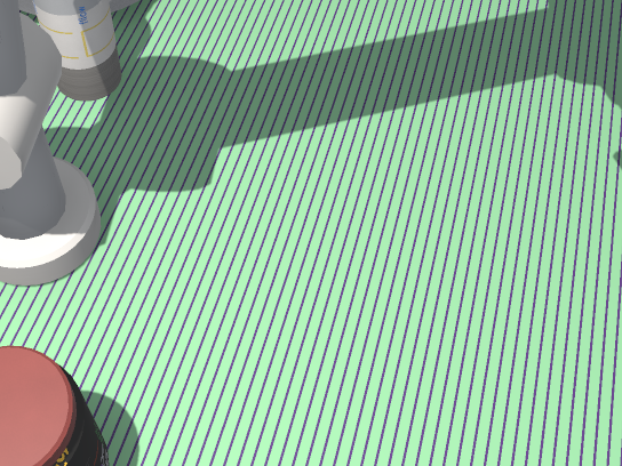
Input: Depth reading at the jar located at <18, 439>, in inches?
Output: 15.3in
Input: 10in — is point <381, 194> closer than that to the camera? (Y/N)
Output: N
Input: State how much farther from the camera point <534, 106> is than point <32, 354>. (Unit: inches)
Output: 11.6in
Input: Point <541, 217> or point <100, 410>: which one is farther away from the camera?
Output: Point <541, 217>
Input: If I'm looking through this camera, how far away is point <38, 157>, in inches?
Output: 19.7in
Input: From this vantage point, how far off is point <61, 122>, in inches?
Output: 25.9in
